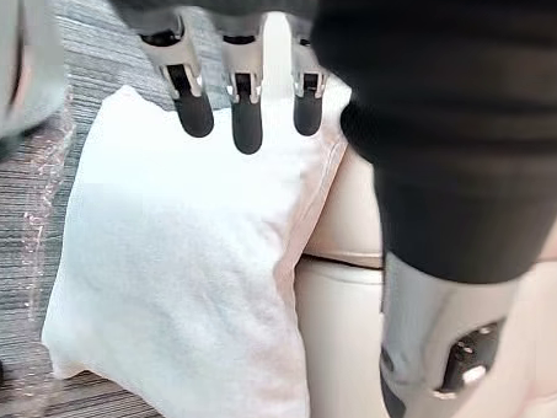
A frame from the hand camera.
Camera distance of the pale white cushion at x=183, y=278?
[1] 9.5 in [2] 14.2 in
2
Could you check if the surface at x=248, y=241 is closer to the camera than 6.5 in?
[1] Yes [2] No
2
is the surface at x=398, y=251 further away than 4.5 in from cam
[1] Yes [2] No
2
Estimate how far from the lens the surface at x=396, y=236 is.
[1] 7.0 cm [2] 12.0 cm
1
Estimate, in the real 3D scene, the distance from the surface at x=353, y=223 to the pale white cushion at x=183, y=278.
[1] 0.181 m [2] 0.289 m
1
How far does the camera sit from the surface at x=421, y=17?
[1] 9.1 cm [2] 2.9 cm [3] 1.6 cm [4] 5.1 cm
4
